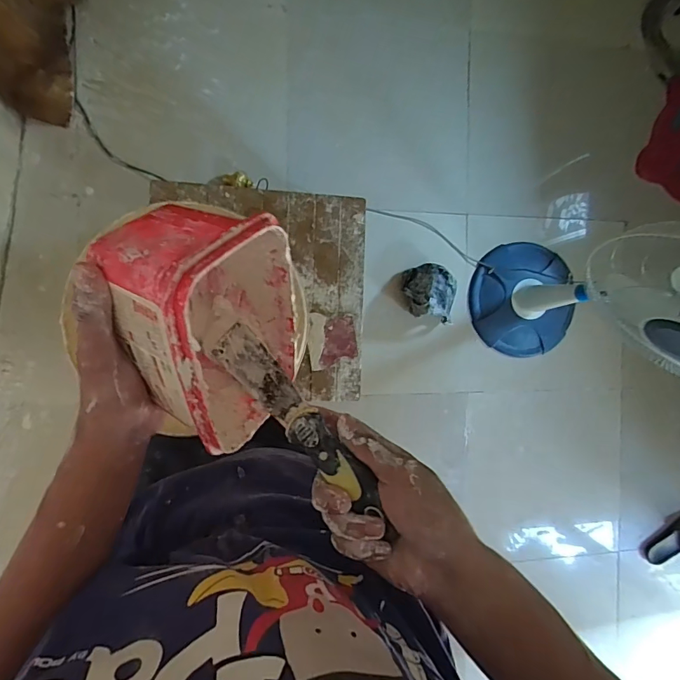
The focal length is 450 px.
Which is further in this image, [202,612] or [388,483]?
[388,483]

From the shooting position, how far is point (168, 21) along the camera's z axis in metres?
1.36

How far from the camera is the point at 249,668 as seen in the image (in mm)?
237

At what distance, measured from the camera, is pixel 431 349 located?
154.3cm

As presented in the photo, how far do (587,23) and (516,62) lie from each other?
0.25 m

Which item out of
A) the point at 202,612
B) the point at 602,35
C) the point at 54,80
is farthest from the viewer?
the point at 602,35

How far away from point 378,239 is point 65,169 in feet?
3.21

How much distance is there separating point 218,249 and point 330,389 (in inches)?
30.52

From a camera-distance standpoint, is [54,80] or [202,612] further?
[54,80]

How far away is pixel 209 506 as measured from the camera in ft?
1.41

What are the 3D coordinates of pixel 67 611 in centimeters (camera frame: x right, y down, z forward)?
(-17.7, 17.6, 29.4)

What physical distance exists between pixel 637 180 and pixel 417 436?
118.8 cm

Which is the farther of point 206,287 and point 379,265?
point 379,265

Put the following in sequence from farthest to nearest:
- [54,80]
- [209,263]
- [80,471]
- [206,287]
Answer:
[54,80], [206,287], [80,471], [209,263]

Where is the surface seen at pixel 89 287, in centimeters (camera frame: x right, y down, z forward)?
(-14.4, -3.0, 26.0)

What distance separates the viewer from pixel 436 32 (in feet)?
4.74

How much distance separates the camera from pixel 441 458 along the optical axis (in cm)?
155.0

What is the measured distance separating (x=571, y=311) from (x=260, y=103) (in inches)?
47.87

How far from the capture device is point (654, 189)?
5.013 feet

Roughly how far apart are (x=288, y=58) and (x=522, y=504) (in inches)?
67.93

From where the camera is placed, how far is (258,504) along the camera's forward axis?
42.6 centimetres

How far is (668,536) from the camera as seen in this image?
5.636 feet

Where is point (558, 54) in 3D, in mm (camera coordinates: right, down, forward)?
(822, -1070, 1700)
